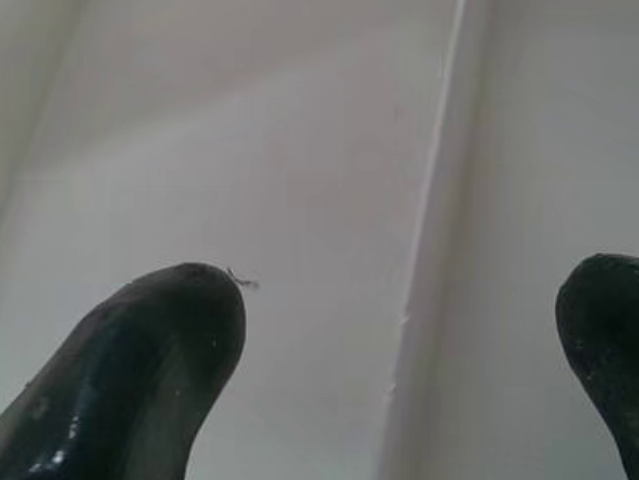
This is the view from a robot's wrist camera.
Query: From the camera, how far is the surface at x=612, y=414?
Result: Around 8.3 cm
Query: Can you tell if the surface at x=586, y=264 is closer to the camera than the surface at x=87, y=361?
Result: Nope
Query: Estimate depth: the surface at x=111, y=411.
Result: Around 6.2 cm
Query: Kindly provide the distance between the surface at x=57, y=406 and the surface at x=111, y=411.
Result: Around 0.5 cm
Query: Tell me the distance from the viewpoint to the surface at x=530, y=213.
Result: Around 13.5 cm
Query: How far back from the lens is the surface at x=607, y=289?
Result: Around 8.4 cm
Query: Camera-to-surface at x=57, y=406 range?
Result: Around 6.1 cm
